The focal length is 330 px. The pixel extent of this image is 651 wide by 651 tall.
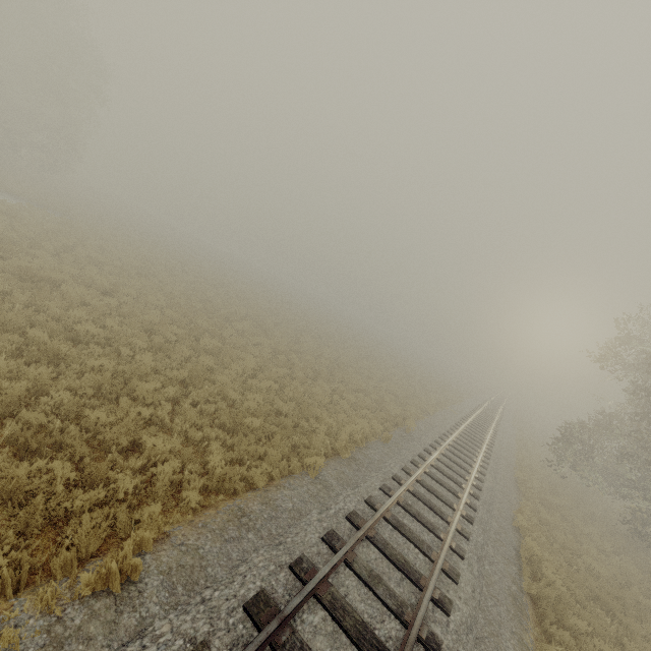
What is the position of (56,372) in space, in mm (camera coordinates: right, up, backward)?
(-6606, -1161, -7992)

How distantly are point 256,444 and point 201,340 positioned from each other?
233 inches

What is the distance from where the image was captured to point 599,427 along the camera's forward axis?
18156 mm

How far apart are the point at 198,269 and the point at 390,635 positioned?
1194 inches

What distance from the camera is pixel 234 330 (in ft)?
61.5

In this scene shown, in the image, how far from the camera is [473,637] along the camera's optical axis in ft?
19.9

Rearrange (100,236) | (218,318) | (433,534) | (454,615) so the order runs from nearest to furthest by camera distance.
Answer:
(454,615)
(433,534)
(218,318)
(100,236)

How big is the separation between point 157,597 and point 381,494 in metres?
6.08

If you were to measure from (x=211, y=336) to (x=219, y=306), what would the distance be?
19.9ft

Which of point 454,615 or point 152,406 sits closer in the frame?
point 454,615

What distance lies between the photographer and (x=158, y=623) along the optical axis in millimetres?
3980

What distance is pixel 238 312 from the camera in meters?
21.2

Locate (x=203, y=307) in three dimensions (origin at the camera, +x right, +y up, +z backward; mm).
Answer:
(-7124, 1043, -19078)

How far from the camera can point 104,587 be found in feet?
13.4

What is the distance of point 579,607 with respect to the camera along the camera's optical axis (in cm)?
867

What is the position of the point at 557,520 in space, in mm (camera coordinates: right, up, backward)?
(9941, -8331, -13922)

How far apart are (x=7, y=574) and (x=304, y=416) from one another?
8.75 m

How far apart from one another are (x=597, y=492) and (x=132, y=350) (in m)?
31.2

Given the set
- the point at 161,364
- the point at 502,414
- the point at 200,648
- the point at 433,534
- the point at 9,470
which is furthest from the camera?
the point at 502,414

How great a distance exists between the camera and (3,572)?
3.88 m

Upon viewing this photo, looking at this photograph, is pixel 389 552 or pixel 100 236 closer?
pixel 389 552

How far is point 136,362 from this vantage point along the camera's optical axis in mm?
10289
